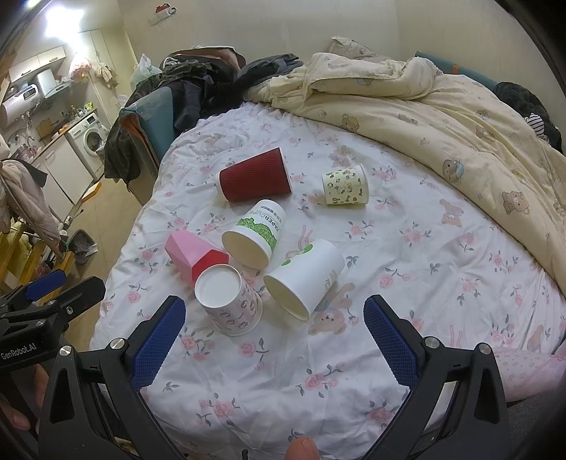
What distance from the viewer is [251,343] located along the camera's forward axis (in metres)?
0.236

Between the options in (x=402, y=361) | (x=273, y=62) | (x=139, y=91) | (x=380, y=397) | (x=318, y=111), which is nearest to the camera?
(x=402, y=361)

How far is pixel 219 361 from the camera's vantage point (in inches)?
8.78

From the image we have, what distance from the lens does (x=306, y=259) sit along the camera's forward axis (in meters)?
0.239

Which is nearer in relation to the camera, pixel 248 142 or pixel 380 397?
pixel 380 397

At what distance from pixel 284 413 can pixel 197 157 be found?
610 mm

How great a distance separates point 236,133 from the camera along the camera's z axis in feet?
1.987

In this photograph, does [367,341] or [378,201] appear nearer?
[367,341]

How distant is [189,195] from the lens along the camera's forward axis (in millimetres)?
424

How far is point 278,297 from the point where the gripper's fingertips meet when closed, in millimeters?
131

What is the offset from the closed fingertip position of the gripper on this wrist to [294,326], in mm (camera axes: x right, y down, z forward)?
(22, 70, 112)

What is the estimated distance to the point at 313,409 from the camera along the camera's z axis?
0.544 ft

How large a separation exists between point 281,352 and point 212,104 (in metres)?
0.998

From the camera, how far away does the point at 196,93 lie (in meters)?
0.748

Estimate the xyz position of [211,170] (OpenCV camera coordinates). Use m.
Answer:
(-0.152, -0.156, 0.493)

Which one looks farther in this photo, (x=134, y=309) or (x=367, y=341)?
(x=134, y=309)

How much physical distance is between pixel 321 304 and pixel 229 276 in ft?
0.375

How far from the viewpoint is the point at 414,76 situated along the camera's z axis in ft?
1.386

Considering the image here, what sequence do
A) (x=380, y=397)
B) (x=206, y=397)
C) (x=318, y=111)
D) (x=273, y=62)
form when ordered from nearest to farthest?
(x=380, y=397) → (x=206, y=397) → (x=318, y=111) → (x=273, y=62)

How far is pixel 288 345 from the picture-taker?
225 millimetres

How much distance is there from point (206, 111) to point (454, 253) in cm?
95.7

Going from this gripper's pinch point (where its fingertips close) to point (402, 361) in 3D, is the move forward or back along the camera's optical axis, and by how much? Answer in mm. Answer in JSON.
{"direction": "back", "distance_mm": 66}

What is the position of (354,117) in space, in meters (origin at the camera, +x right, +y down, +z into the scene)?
(0.199, -0.296, 0.461)

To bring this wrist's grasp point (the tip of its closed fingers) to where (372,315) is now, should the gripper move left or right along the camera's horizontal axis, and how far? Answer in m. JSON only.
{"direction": "right", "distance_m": 0.047}

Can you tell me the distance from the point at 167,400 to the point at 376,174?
19.53 inches

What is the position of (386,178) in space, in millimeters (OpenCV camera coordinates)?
(216, -111, 370)

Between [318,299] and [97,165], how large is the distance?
9.719 ft
